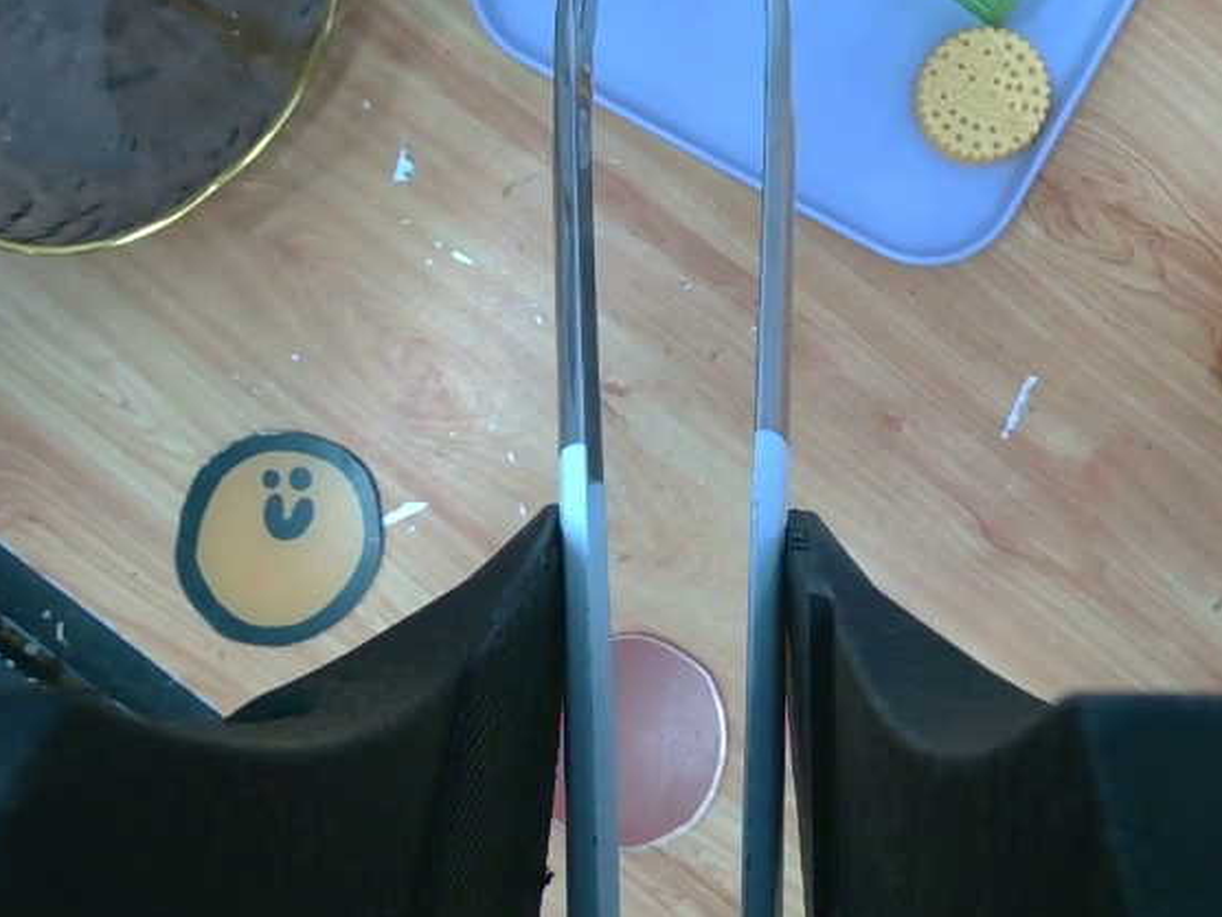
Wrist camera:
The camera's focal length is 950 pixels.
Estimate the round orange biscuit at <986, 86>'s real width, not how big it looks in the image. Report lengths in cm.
4.7 cm
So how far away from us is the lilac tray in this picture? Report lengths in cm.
34.9 cm
